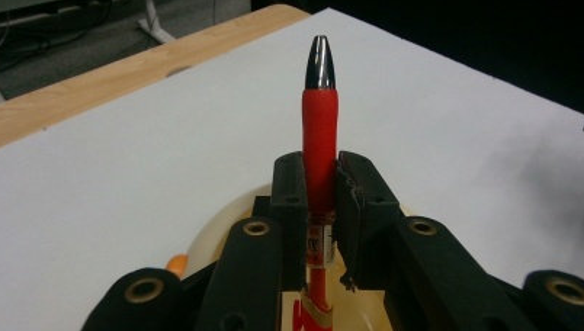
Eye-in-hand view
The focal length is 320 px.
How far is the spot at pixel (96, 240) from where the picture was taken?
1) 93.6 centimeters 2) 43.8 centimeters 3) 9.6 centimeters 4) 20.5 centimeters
4)

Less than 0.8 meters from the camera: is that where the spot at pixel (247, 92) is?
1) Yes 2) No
1)

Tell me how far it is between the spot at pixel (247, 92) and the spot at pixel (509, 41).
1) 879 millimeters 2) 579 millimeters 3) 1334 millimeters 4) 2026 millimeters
2)

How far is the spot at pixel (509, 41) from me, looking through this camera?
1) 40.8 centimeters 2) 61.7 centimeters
2)

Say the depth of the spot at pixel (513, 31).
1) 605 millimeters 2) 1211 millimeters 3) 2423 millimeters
1)

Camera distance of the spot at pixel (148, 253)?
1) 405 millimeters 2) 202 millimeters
2)

